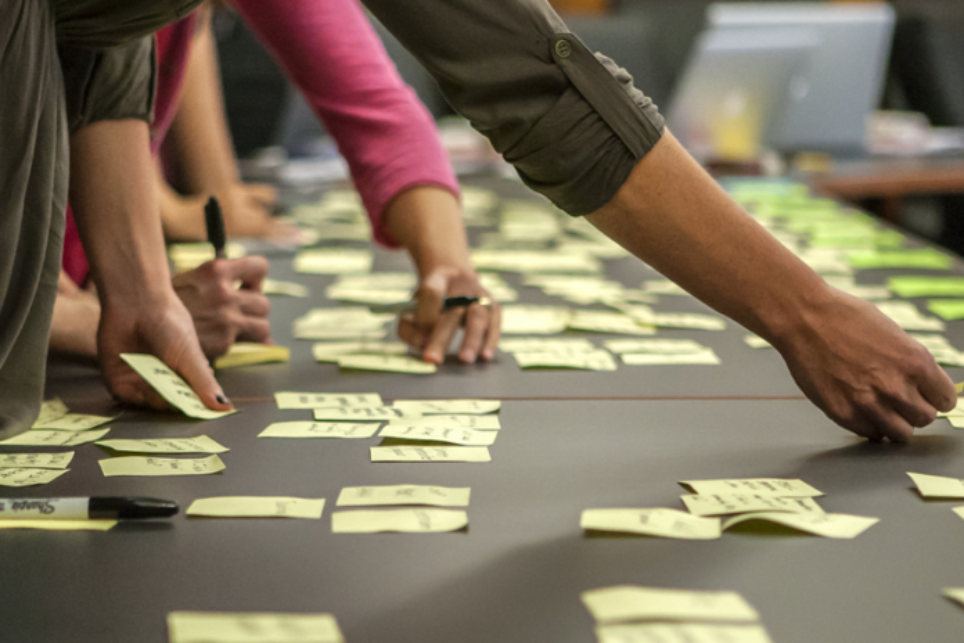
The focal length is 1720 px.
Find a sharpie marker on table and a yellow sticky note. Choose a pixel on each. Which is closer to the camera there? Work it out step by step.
Sharpie marker on table: pixel (58, 509), depth ≈ 91.6 cm
Yellow sticky note: pixel (665, 604), depth ≈ 80.0 cm
Comparison: 80.0 < 91.6
Closer to the camera: yellow sticky note
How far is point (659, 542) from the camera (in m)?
0.880
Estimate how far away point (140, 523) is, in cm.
91.6
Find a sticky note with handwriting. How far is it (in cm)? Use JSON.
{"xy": [651, 523], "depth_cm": 89.8}
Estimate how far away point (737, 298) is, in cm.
103.5
